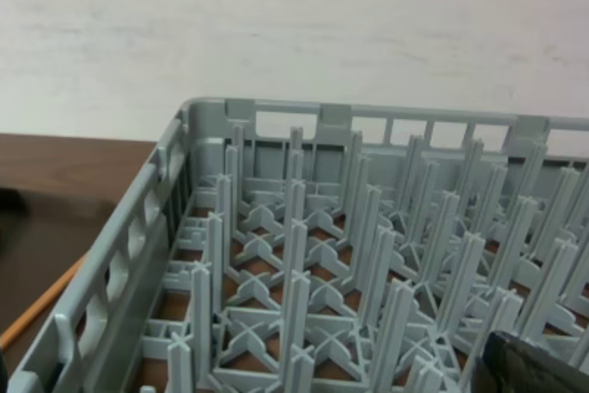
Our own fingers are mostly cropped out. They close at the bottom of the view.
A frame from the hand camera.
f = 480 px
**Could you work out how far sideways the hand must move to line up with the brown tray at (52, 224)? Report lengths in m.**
I'd say 0.173 m left.

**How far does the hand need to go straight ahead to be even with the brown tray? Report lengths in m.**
Close to 0.329 m.

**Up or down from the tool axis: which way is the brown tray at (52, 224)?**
You'd move down.

